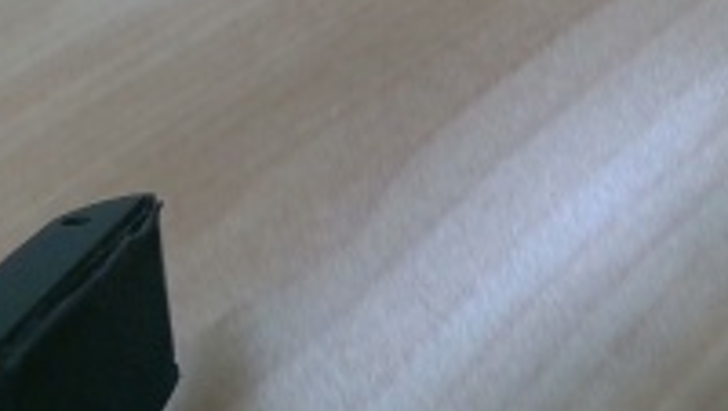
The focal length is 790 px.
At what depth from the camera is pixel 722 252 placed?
0.114 m

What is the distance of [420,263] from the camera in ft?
0.387

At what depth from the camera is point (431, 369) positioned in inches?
4.35

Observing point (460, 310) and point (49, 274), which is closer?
point (49, 274)

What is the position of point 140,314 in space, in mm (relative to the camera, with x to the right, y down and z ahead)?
(-24, 12, 88)

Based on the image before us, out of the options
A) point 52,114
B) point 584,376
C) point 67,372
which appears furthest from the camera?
point 52,114

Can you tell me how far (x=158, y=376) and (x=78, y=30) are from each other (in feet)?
0.232

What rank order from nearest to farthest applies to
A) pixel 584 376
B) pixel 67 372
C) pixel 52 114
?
pixel 67 372
pixel 584 376
pixel 52 114

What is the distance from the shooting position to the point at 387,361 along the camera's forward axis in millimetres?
112

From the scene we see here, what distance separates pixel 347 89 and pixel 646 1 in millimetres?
55

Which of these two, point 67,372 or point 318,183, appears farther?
point 318,183

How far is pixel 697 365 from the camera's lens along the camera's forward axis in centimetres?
10.7

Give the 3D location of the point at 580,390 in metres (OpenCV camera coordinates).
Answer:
(0.030, 0.026, 0.107)

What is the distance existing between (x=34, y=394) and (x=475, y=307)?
6.3 centimetres

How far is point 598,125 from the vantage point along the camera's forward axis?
0.126 meters

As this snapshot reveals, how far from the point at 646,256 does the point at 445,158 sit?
34 mm

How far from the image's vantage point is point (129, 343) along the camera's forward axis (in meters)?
0.086

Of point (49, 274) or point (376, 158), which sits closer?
point (49, 274)

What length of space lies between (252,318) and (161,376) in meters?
0.015

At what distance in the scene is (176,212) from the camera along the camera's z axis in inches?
4.95

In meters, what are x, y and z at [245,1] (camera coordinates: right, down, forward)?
(-0.020, -0.036, 0.144)

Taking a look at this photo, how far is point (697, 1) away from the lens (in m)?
0.136
